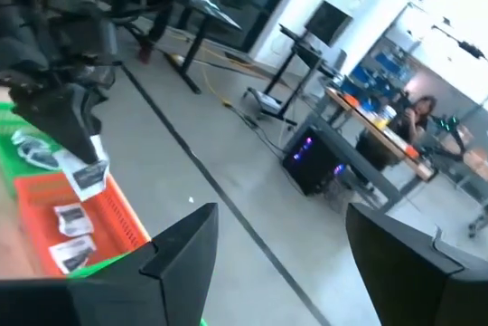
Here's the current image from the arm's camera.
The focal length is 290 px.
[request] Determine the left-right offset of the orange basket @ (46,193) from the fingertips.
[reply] left: 12.0 inches
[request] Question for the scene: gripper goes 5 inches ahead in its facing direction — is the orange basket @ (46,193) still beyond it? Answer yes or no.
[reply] yes
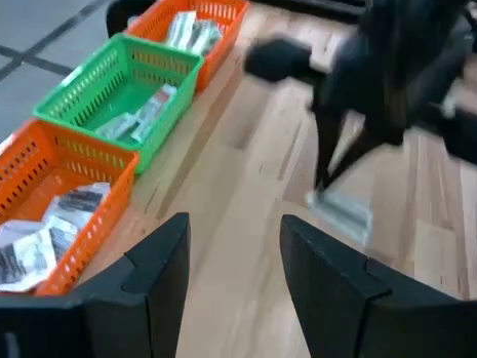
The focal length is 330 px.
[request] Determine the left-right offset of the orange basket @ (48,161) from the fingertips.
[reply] left: 6.6 inches
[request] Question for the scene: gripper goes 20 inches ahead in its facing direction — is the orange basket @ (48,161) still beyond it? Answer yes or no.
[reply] no
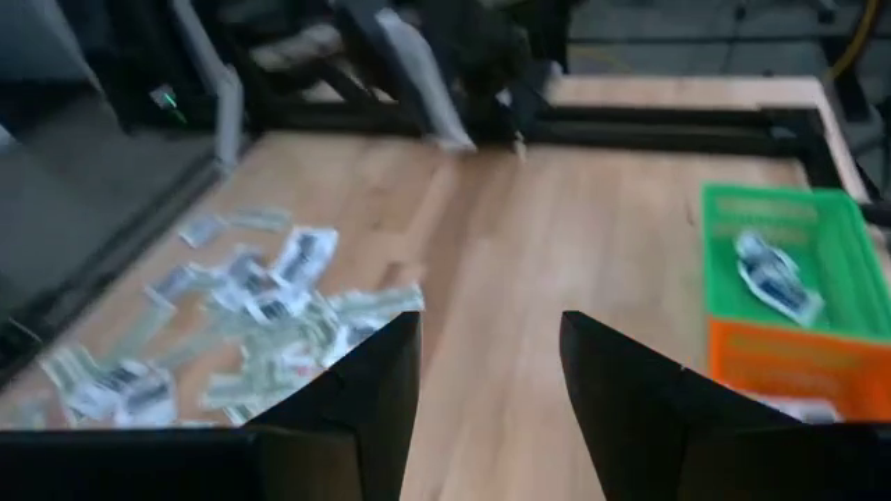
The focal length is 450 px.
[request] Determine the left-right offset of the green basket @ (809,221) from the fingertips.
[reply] right: 11.8 inches
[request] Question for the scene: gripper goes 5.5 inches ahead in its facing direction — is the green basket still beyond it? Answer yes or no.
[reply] yes
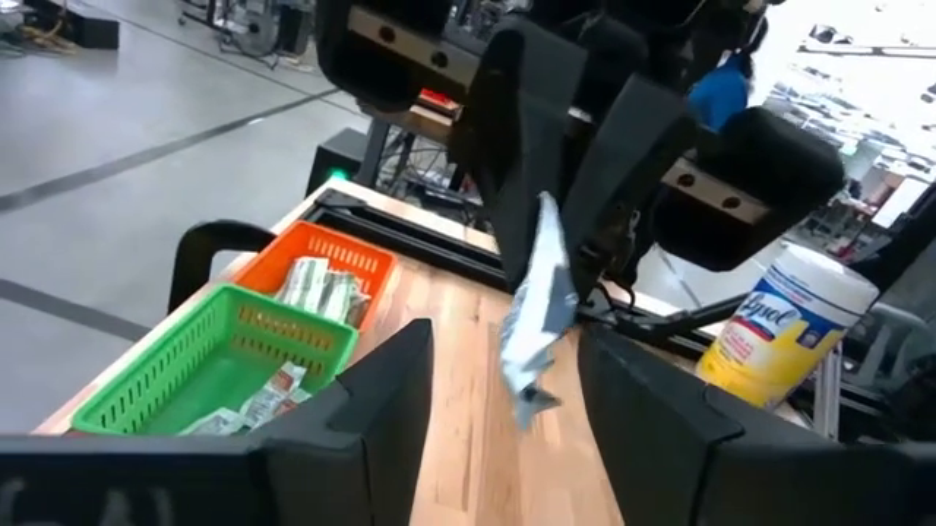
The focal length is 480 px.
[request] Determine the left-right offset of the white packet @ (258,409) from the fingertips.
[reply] left: 6.4 inches
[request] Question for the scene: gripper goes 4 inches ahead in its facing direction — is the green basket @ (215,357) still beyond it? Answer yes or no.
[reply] yes
